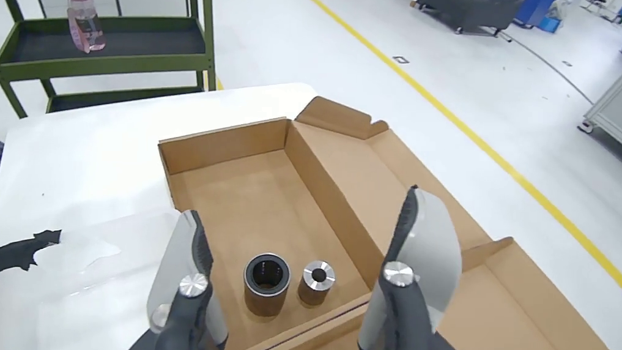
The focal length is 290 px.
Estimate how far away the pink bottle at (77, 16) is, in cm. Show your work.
True size ≈ 9.2 cm
Opposite edges: (67, 19), (97, 12)
Size in pixels = √((97 − 67)² + (19 − 12)²) = 31 px
Distance = focal length × true size ÷ size in pixels = 290 × 9.2 ÷ 31 = 86.1 cm
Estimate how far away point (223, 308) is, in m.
0.35
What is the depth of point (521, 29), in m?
3.33
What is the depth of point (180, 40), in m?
1.08
